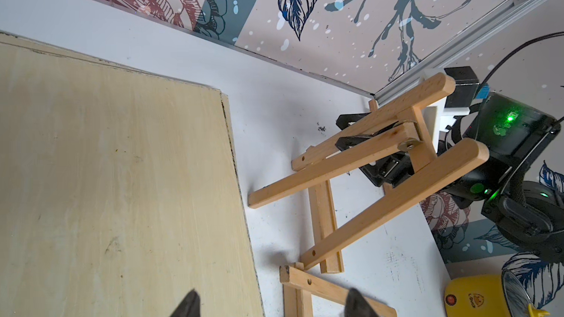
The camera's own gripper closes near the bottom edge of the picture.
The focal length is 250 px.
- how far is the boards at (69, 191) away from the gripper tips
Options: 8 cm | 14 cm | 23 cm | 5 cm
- 23 cm
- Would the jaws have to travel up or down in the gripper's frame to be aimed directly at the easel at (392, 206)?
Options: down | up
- down
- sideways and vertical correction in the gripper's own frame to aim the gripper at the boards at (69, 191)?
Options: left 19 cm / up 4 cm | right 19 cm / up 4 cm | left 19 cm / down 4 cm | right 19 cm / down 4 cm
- left 19 cm / down 4 cm
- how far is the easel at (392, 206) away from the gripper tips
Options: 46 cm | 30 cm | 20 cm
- 20 cm
